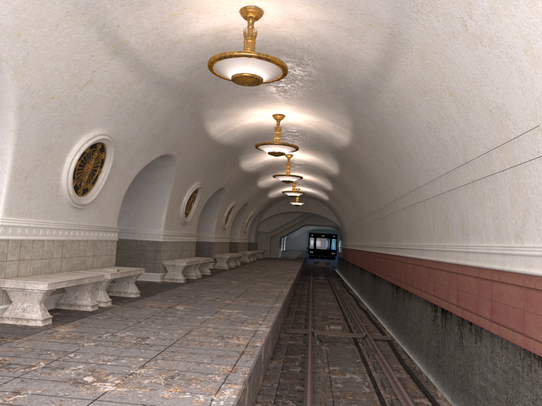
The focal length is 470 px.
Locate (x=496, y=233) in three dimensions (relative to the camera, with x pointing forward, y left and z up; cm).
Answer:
(498, -240, -32)

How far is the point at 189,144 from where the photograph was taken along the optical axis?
10.4 m

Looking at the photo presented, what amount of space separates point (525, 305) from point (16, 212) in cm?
569

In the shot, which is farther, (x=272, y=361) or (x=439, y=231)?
(x=272, y=361)

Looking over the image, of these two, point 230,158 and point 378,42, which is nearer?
point 378,42

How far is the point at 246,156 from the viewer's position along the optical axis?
1451cm

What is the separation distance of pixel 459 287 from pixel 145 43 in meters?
5.21

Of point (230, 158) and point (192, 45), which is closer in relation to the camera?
point (192, 45)

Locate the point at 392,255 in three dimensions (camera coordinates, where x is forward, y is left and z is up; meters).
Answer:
(11.44, -2.96, -1.28)

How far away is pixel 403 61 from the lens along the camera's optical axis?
18.3 feet

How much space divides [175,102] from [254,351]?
16.4 ft

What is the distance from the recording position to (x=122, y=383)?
3.55 meters

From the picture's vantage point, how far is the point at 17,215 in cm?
577

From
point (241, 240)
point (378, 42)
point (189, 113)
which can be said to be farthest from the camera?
point (241, 240)

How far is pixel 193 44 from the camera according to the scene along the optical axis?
664 centimetres

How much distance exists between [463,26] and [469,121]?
125 centimetres

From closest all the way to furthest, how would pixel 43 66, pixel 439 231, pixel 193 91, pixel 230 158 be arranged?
pixel 43 66 < pixel 439 231 < pixel 193 91 < pixel 230 158

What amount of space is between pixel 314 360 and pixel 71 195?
493 cm

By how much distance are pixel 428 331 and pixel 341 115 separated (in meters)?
4.35

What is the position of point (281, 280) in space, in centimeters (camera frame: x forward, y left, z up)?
(1356, -31, -226)

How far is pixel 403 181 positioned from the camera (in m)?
9.01

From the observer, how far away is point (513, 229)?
4576mm

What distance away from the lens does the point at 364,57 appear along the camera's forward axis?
20.4 feet
